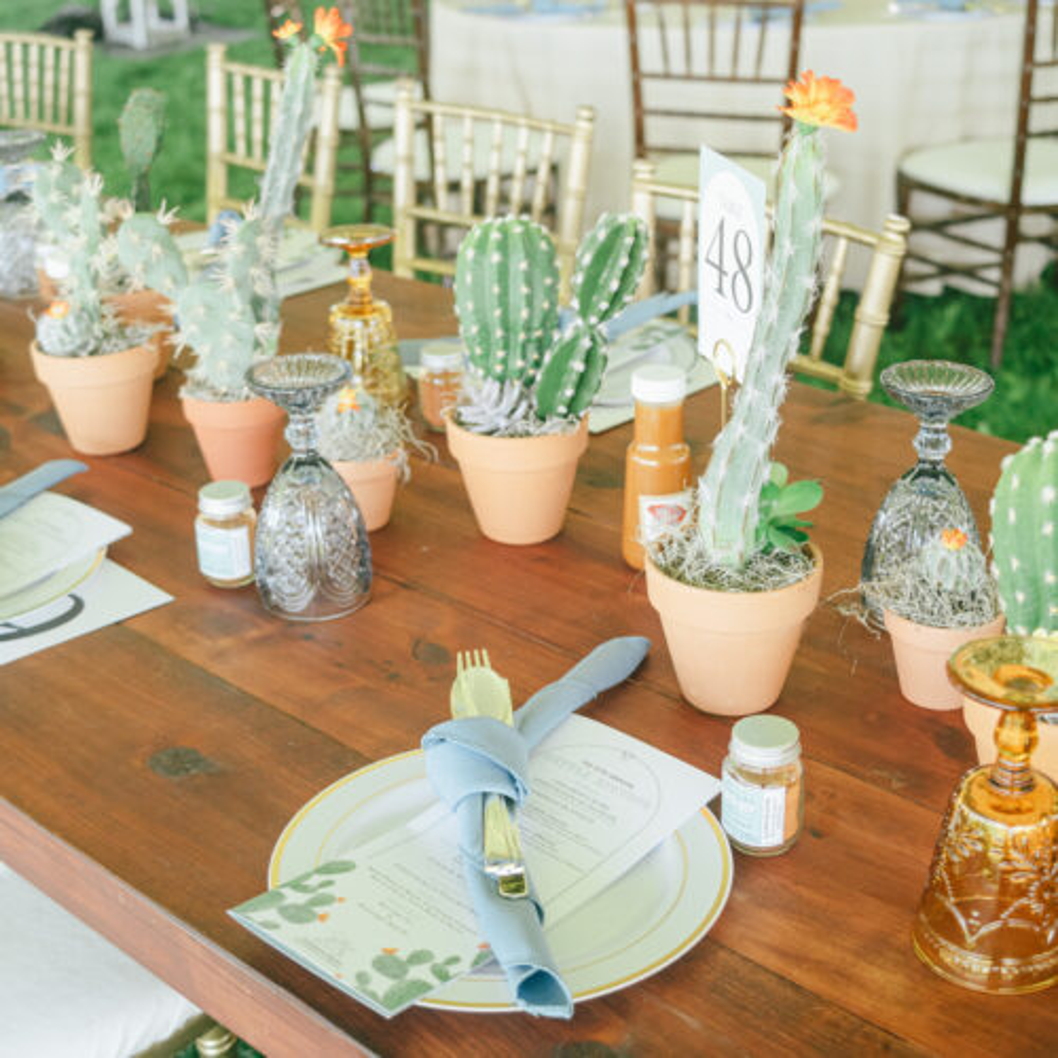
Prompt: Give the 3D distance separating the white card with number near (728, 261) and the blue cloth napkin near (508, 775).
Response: 345 mm.

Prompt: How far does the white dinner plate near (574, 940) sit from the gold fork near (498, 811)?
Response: 84 mm.

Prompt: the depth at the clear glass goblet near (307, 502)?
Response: 1373 mm.

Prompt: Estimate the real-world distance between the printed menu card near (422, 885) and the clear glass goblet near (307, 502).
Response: 336 mm.

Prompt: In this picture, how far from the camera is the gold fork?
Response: 1136 mm.

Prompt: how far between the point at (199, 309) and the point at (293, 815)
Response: 467 mm.

